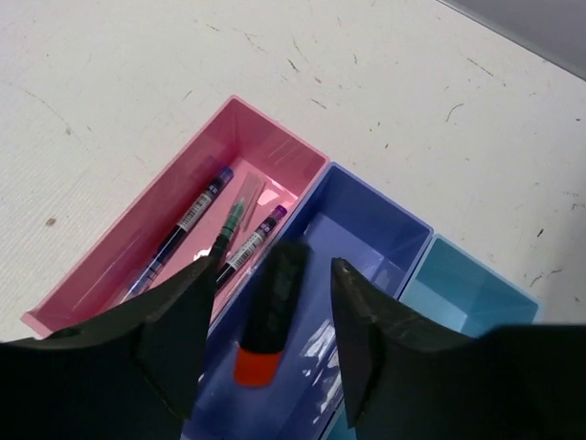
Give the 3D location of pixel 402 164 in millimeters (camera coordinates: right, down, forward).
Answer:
(93, -47, 320)

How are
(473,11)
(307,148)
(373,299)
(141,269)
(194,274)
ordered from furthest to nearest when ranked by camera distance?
(473,11) → (141,269) → (307,148) → (194,274) → (373,299)

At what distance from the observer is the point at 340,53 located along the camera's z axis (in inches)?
13.80

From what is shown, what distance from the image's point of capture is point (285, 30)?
35.0cm

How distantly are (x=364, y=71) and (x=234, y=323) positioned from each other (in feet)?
0.824

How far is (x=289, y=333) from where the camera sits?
25.7 centimetres

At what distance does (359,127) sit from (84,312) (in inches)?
9.84

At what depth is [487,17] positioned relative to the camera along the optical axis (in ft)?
1.375

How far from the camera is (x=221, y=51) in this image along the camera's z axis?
1.087ft

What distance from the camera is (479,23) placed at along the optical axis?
41.5 cm

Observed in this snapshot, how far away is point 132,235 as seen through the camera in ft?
0.721

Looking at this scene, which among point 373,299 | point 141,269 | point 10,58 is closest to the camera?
point 373,299

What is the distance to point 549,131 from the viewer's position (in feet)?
1.171

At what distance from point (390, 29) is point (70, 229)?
0.337 m

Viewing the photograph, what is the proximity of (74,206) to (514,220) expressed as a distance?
349 millimetres

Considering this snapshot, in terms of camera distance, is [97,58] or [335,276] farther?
[97,58]

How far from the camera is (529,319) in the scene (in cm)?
22.0

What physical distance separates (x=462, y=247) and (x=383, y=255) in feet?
0.234

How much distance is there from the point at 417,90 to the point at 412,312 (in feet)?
1.008

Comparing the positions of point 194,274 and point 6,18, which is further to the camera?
point 6,18

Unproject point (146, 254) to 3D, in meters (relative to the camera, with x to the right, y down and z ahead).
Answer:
(-0.099, 0.023, 0.252)

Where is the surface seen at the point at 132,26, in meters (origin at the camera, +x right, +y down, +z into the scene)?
(-0.141, -0.170, 0.326)

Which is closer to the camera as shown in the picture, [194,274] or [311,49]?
[194,274]
